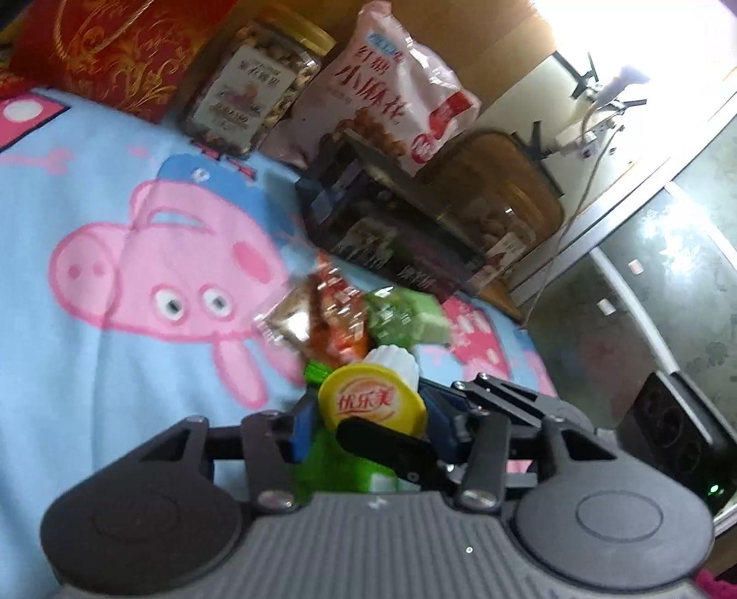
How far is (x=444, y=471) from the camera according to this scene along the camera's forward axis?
12.4 cm

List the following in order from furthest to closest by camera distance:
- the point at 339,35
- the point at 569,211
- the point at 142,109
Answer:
the point at 569,211
the point at 339,35
the point at 142,109

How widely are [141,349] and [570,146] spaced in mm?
674

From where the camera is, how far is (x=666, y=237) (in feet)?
1.806

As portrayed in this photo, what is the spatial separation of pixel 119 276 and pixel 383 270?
25.1 centimetres

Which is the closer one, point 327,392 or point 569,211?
point 327,392

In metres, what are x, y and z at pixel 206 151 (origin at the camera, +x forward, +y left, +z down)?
(0.269, 0.162, -0.157)

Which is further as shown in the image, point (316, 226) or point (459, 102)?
point (459, 102)

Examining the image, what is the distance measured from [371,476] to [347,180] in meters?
0.234

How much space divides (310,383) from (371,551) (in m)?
0.153

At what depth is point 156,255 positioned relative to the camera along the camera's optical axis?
0.164 meters

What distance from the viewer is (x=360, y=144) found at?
0.329m

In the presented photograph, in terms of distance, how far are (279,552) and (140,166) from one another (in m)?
0.261

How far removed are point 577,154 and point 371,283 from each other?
48.5 centimetres

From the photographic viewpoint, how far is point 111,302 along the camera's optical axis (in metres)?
0.128

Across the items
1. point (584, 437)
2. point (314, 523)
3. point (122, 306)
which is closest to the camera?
point (314, 523)

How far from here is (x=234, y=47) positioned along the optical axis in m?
0.217

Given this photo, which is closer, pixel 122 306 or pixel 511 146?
pixel 122 306

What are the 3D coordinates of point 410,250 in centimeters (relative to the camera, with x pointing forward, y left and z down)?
(33.8, -3.4, -6.6)

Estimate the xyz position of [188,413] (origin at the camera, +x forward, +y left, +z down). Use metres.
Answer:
(0.131, 0.083, 0.043)

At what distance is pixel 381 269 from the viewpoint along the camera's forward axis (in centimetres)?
34.5

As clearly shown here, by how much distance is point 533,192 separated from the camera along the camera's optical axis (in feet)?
1.971

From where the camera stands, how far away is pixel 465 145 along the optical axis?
50.1cm
